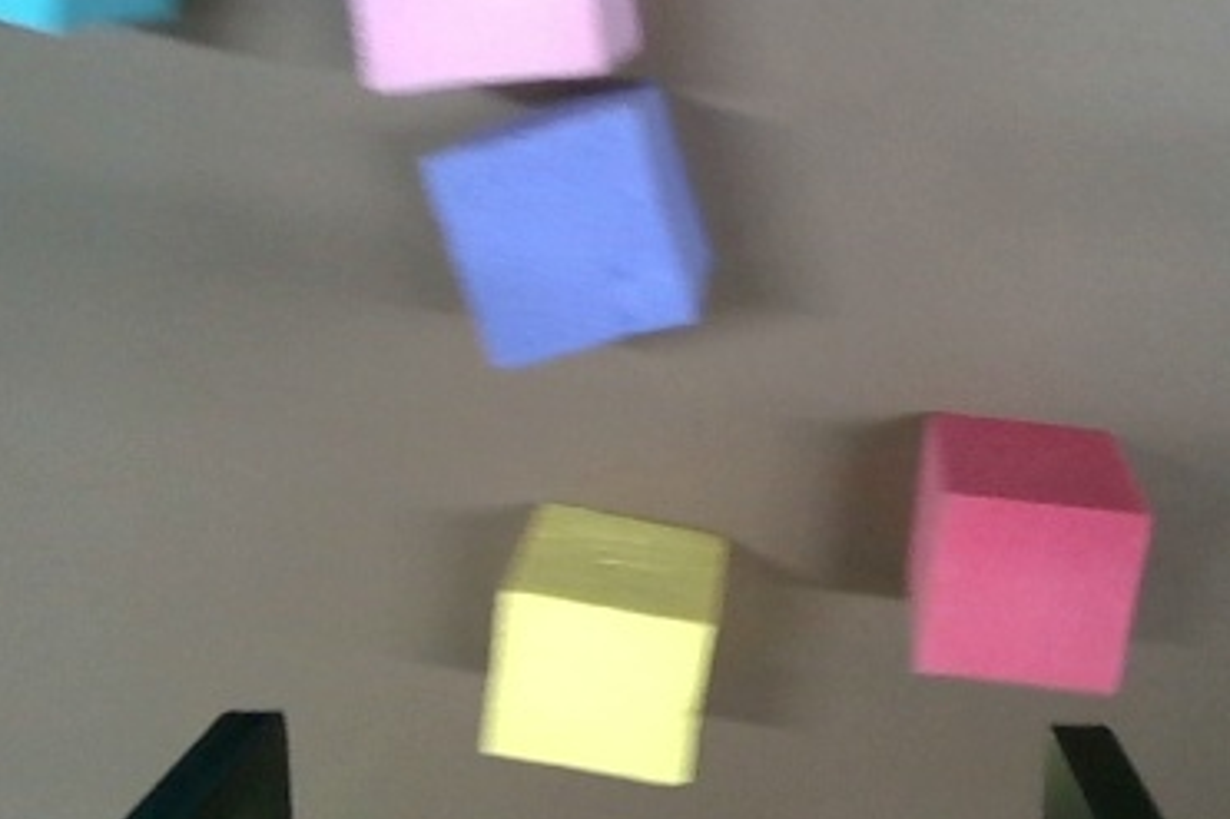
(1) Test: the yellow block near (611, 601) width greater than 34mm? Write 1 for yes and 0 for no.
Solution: 1
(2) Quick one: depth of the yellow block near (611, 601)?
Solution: 38.6cm
